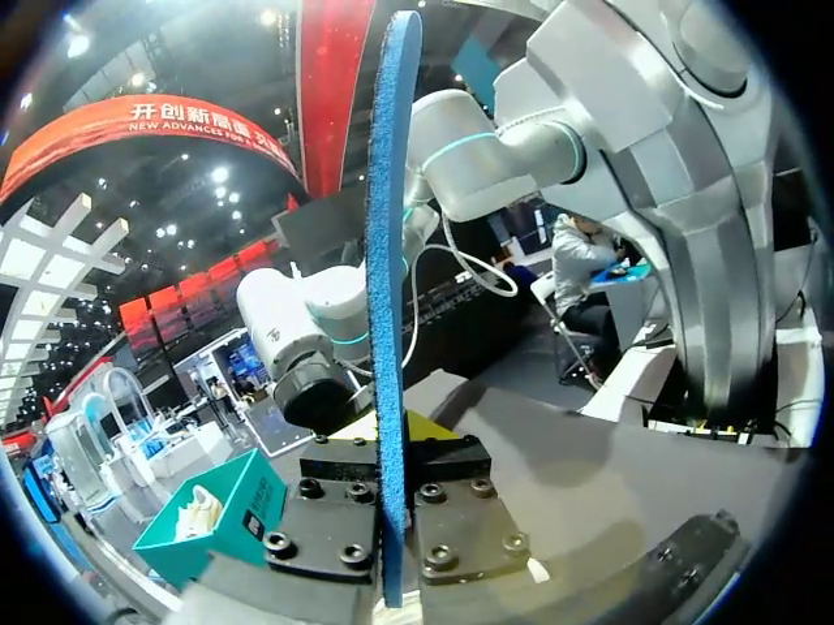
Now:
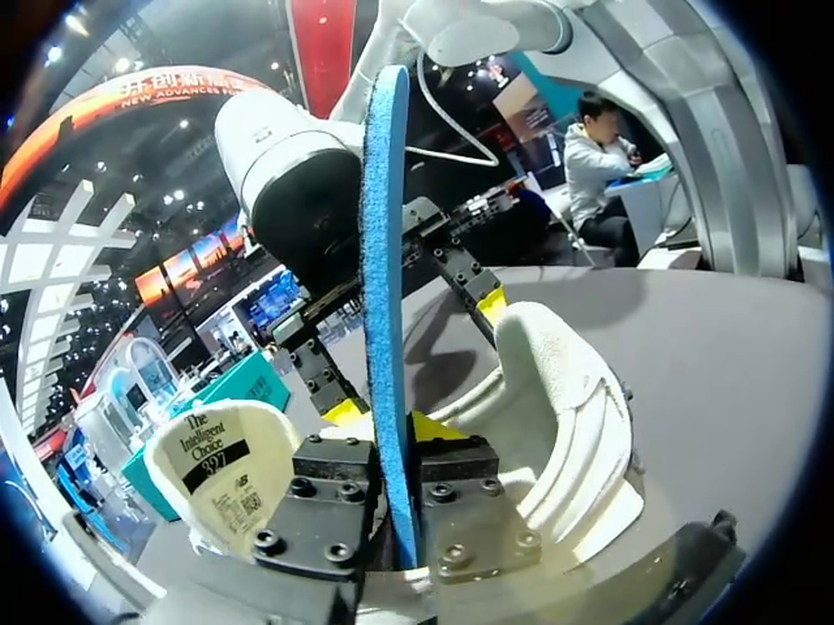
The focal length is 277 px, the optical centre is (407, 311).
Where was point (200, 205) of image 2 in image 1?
[190, 243]
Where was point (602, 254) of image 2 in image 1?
[583, 340]
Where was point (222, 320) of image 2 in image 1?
[200, 362]
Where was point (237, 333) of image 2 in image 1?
[216, 379]
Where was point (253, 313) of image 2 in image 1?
[232, 360]
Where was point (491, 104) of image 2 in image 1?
hidden
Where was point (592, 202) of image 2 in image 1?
[576, 290]
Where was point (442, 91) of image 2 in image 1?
hidden
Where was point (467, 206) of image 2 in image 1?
[454, 280]
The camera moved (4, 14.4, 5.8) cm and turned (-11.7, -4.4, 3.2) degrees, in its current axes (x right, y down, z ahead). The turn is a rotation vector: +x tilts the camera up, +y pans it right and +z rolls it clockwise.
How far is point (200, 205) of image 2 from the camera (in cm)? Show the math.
In image 1: (190, 243)
Lens distortion: too large to triangulate
Depth by eye ≈ 434.6 cm
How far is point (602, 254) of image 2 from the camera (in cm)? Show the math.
In image 1: (583, 340)
Lens distortion: too large to triangulate
Depth by eye ≈ 117.9 cm
